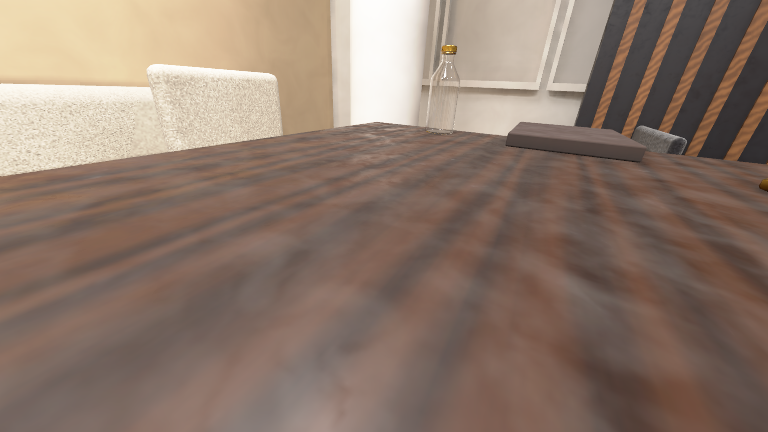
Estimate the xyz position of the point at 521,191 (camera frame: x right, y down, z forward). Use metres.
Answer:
(0.151, -0.027, 0.305)

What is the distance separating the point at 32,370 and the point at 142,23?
7.208ft

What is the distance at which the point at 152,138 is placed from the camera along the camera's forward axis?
159.7 centimetres

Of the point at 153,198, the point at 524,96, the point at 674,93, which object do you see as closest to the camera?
the point at 153,198

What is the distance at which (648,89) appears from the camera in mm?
1536

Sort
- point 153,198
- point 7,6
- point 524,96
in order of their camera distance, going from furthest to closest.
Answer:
point 524,96, point 7,6, point 153,198

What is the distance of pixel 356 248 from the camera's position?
18.1cm

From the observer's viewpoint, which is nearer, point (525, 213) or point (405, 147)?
point (525, 213)

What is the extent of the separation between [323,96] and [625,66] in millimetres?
2450

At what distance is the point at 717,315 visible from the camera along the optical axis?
13.9 centimetres

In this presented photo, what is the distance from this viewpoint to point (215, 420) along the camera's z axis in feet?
0.282

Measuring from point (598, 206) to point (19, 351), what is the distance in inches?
15.43

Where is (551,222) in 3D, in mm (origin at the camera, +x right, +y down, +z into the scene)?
(141, 5, 233)

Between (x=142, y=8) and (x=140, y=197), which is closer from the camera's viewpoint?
(x=140, y=197)

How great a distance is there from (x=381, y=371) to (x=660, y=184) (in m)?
0.450

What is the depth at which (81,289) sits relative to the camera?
135 mm

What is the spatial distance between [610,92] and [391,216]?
2041 mm

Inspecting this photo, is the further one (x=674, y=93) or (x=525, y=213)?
(x=674, y=93)

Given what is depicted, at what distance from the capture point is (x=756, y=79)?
1354 millimetres

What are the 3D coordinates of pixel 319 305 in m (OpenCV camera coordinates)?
(-0.031, 0.043, 0.133)

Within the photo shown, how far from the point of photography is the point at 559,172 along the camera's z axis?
0.390 m

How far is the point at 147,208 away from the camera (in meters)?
0.221

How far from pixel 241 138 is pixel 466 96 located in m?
1.875
